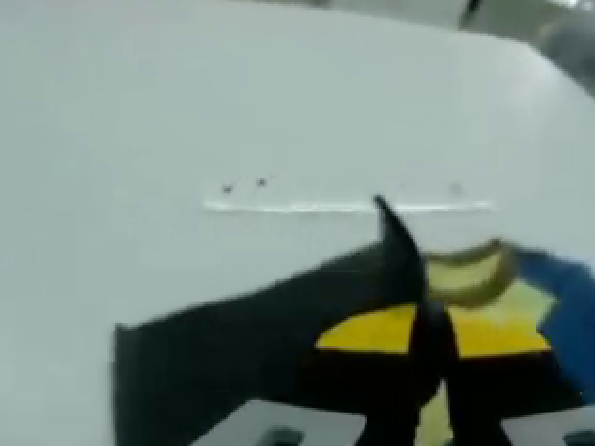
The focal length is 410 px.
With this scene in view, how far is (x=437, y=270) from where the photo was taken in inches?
12.41

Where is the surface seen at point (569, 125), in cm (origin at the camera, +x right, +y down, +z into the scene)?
(44.1, -15.1, 54.6)

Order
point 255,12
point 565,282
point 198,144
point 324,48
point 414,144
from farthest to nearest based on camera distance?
point 255,12
point 324,48
point 414,144
point 198,144
point 565,282

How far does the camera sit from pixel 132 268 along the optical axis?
29.3 centimetres

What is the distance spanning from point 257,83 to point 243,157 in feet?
0.513

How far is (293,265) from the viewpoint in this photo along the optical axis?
315mm

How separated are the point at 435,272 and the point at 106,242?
0.874 ft

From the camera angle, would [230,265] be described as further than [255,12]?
No

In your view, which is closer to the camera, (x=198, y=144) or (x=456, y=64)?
(x=198, y=144)

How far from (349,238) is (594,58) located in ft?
8.601

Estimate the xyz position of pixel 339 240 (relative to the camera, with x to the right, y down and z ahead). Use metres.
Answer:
(0.034, 0.014, 0.336)

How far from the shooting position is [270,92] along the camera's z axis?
19.39 inches

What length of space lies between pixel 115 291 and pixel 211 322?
76 millimetres

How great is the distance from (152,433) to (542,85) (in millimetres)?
822

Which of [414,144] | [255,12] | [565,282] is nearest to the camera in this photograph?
[565,282]

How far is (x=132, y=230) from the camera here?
31.8cm

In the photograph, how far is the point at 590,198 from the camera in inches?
16.10

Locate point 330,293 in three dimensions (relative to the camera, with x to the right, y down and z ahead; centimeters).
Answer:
(2.2, 5.2, 29.7)

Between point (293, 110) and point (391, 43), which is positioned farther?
point (391, 43)

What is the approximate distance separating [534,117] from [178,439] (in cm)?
63.3

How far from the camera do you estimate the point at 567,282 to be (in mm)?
303

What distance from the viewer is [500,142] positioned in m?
0.477

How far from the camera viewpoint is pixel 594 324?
26.9 centimetres
